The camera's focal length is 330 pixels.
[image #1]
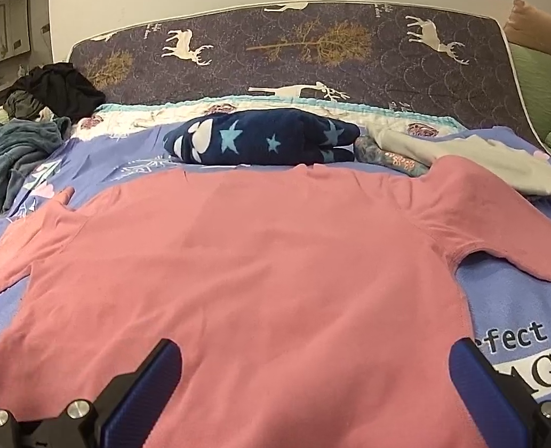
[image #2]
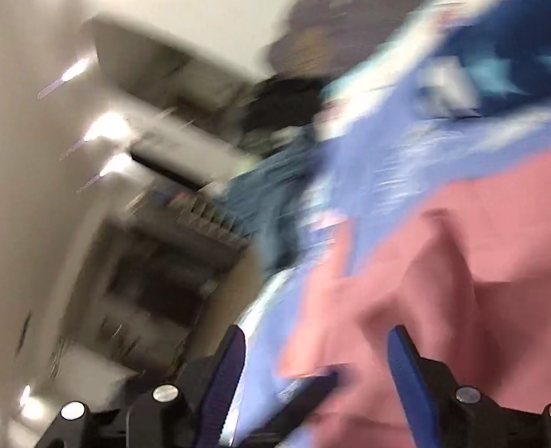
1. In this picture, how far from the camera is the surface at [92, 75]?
248.2 cm.
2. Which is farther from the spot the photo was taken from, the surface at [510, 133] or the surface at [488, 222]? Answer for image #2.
The surface at [510, 133].
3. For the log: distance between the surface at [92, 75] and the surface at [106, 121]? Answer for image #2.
81.2 cm.
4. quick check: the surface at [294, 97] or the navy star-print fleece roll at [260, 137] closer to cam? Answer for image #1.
The navy star-print fleece roll at [260, 137].
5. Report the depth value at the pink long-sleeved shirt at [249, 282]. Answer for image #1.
24.7 cm.
